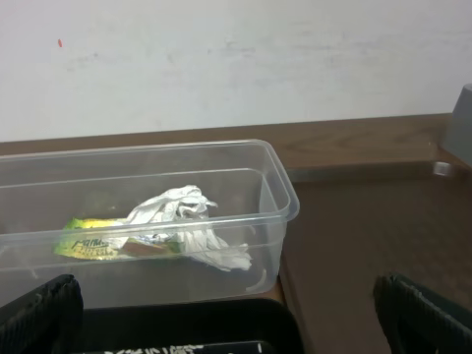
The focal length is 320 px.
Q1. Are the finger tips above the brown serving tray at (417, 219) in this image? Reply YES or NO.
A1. NO

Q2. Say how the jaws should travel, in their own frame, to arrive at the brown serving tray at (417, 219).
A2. right by 0.226 metres, down by 0.138 metres, forward by 0.245 metres

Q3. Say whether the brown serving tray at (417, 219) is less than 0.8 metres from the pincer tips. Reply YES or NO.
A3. YES

